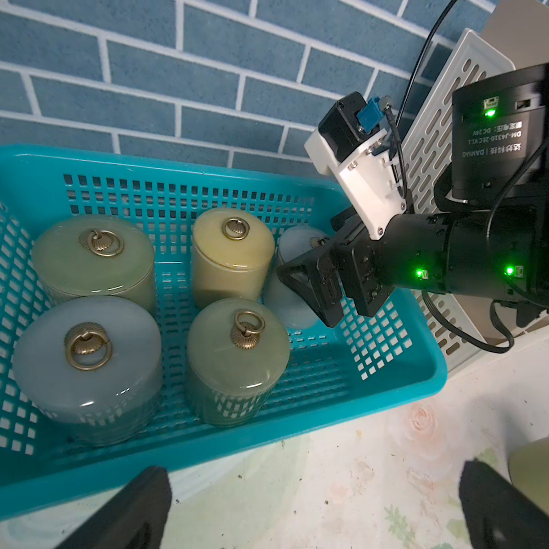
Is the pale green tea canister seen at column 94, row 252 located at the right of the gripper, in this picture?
No
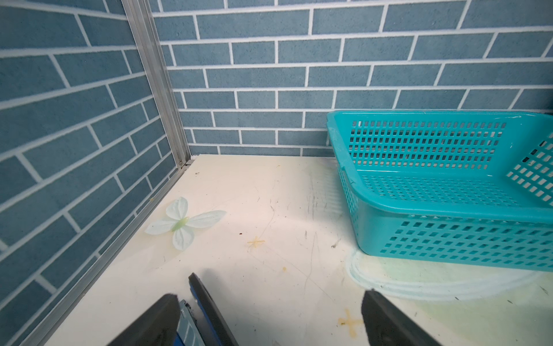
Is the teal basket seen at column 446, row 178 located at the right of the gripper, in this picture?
Yes
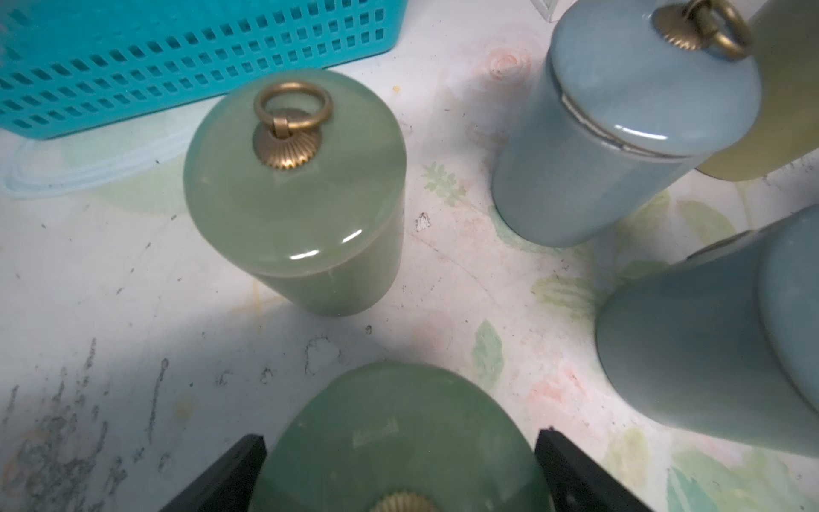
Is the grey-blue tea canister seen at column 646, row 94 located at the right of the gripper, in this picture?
Yes
